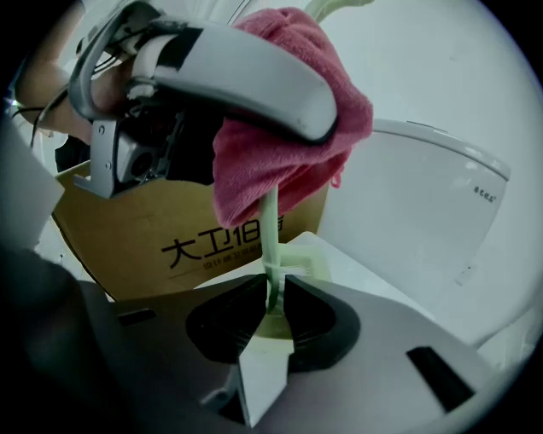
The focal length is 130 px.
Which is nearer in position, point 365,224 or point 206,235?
point 365,224

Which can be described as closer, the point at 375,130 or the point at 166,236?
the point at 375,130

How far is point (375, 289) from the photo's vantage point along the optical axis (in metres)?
0.203

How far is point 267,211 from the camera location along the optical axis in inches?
2.79

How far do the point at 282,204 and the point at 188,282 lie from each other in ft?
1.422

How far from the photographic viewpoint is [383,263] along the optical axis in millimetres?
219

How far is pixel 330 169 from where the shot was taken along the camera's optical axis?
8.7cm

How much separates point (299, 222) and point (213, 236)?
1.008ft

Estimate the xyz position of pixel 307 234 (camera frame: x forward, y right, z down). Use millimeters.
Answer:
(349, 101, 50)

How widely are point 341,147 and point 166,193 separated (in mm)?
312

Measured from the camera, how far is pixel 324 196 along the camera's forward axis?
51.0 centimetres

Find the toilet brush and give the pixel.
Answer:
[270, 229]

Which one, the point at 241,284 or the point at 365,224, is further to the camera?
the point at 365,224

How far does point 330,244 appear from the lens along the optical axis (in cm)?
34.1

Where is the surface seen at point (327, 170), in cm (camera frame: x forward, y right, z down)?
(8.9, 4.2, -3.5)

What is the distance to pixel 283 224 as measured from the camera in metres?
0.443

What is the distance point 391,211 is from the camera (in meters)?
0.196

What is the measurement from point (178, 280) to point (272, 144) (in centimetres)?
45.9

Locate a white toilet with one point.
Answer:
[425, 204]
